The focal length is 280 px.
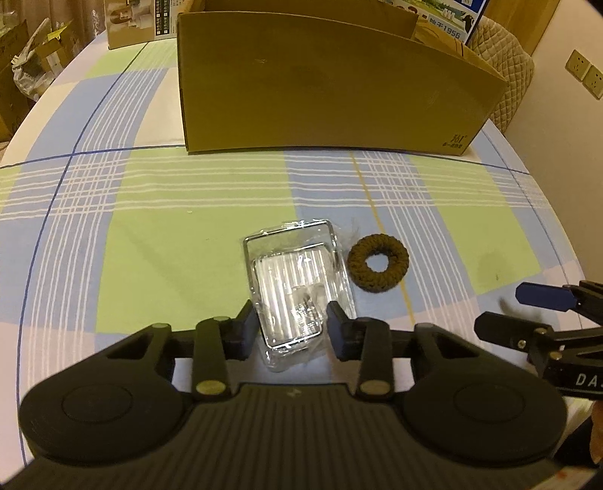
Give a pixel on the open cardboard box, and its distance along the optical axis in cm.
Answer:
(324, 87), 19.7 cm

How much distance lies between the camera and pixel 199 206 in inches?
8.01

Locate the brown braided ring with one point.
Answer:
(378, 262)

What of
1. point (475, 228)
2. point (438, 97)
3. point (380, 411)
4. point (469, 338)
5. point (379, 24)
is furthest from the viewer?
point (379, 24)

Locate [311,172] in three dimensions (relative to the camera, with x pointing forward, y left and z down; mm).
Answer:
(243, -15, -59)

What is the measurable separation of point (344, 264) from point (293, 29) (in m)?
0.168

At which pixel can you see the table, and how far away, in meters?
[158,241], 0.181 meters

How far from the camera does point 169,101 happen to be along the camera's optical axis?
26.5cm

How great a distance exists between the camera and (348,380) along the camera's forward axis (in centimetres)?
15.3

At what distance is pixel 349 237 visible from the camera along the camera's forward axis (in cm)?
21.4

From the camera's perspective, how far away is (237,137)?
22.7 centimetres

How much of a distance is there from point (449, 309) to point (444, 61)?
210 millimetres

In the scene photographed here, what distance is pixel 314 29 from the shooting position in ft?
0.491

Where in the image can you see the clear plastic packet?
(298, 290)

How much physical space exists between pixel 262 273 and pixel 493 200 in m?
0.301

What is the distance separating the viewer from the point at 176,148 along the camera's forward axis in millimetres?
230

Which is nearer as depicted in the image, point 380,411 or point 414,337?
point 380,411

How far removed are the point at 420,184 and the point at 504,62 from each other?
0.741 meters

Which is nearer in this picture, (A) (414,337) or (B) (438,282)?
(A) (414,337)

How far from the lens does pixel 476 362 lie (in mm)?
61

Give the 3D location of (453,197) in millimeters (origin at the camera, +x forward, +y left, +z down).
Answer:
(267, -171, -46)
